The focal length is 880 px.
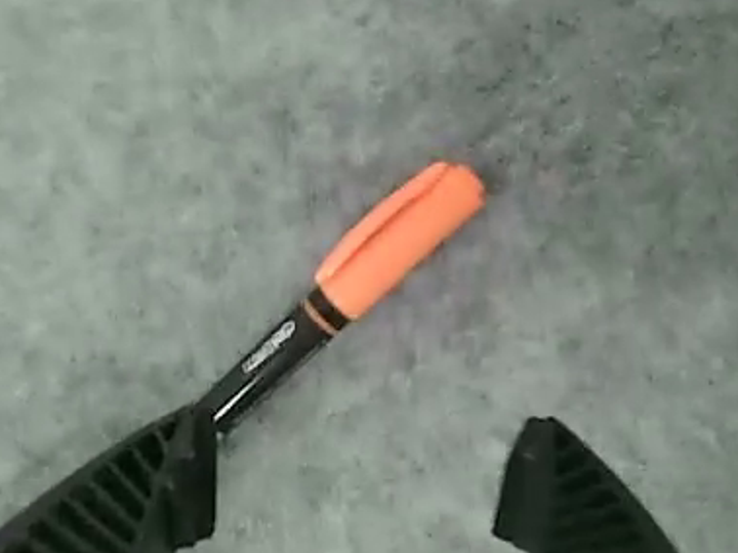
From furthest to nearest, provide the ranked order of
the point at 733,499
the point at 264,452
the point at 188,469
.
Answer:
the point at 264,452 → the point at 733,499 → the point at 188,469

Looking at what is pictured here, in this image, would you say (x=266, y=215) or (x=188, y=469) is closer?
(x=188, y=469)

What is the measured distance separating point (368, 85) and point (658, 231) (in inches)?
2.84

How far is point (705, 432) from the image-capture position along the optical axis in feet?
0.613

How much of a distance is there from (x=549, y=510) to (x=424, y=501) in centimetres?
9.2

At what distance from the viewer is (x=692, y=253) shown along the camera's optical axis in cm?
19.0

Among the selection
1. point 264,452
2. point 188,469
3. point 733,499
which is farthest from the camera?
point 264,452

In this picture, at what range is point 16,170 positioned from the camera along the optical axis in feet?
0.742

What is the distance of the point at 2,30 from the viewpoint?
0.230m

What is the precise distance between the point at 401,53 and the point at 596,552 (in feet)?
0.444

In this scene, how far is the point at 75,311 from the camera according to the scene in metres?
0.220

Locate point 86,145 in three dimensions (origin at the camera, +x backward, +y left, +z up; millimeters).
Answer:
(-222, 73, 34)

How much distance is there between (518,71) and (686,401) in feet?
0.260

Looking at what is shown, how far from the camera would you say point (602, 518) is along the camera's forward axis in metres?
0.107

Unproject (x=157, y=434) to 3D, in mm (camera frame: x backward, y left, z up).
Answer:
(-123, 30, -22)

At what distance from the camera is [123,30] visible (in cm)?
22.3

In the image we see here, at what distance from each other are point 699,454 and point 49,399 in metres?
0.153

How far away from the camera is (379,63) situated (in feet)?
0.681

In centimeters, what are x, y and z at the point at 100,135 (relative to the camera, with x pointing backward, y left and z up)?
(-22.2, 6.9, 3.6)

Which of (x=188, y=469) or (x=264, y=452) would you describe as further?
(x=264, y=452)

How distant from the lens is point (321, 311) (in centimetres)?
19.5

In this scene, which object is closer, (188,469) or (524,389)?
(188,469)
